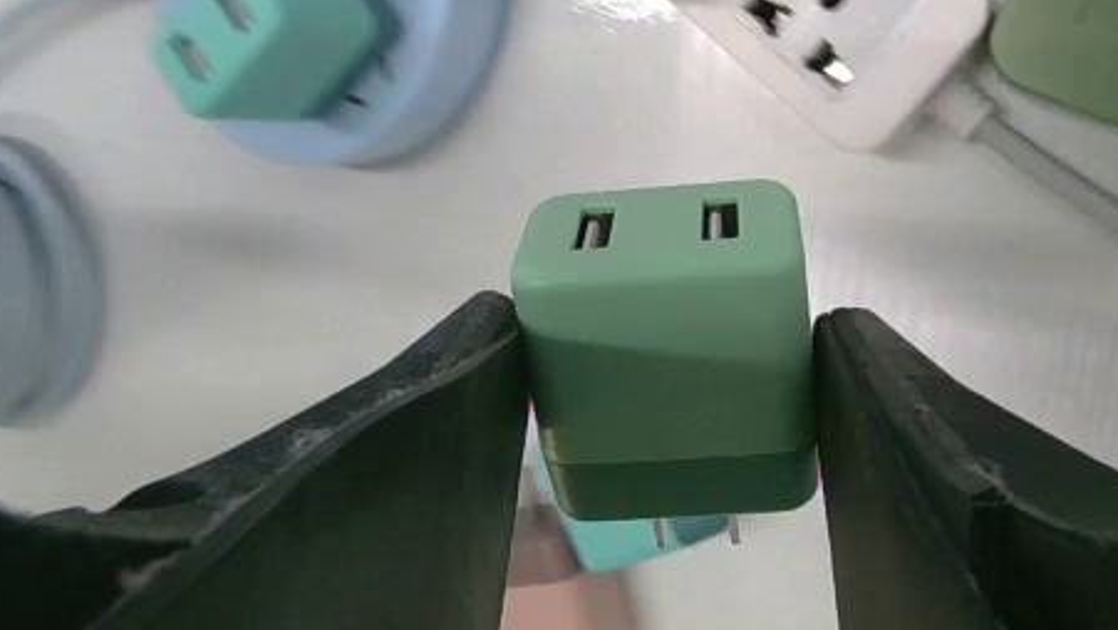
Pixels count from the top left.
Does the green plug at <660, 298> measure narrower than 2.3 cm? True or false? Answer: false
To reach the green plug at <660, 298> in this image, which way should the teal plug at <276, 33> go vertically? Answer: down
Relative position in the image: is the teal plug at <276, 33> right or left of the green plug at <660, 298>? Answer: left
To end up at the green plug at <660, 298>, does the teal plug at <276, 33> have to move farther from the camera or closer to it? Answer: closer
